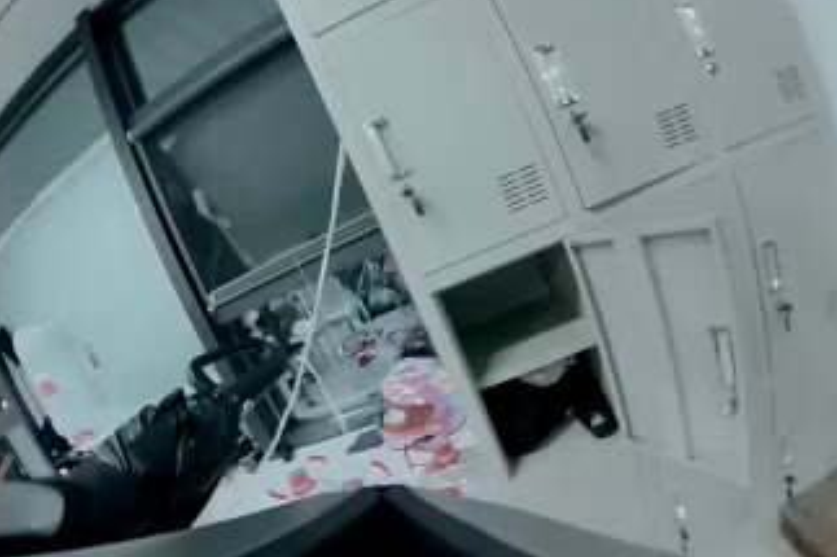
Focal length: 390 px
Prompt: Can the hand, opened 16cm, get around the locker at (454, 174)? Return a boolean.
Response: False

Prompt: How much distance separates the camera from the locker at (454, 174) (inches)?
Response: 23.6

